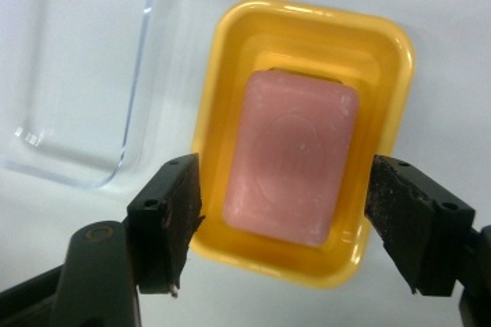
- Before I do anything, I need to know how wide the soap is. (in metres)
= 0.050
- Please tell me how long the soap is. (in metres)
= 0.076
- what is distance of the soap to the camera
(in metres)
= 0.135
